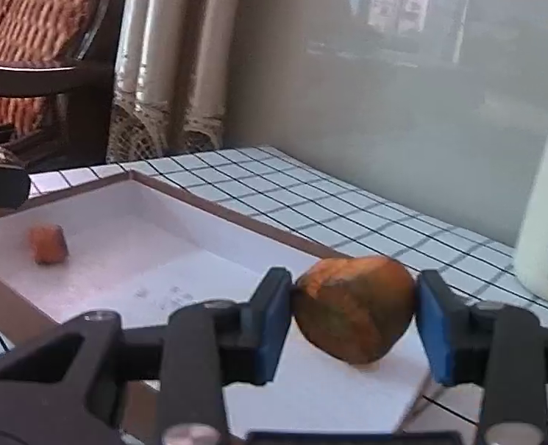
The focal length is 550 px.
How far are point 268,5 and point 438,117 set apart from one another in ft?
1.160

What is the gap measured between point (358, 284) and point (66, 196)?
1.278ft

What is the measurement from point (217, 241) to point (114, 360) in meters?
0.399

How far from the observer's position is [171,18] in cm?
79.8

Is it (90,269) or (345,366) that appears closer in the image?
(345,366)

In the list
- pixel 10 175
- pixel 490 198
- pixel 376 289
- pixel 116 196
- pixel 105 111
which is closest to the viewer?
pixel 376 289

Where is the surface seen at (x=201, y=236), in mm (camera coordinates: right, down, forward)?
(-65, 13, 495)

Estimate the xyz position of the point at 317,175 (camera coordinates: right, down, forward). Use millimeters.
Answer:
(60, -65, 755)

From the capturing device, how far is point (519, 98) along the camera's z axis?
0.580 metres

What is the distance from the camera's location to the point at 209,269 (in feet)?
1.531

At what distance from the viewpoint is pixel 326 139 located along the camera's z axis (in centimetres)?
79.4

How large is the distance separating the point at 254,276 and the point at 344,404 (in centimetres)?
16.2

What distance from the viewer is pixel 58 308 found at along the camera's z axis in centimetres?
37.9

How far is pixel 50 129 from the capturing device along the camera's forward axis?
966 mm

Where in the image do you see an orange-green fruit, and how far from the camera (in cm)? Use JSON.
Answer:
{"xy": [355, 318], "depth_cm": 13.5}

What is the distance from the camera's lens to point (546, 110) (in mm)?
560

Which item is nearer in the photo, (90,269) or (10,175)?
(10,175)

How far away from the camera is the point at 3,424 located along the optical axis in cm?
6.1
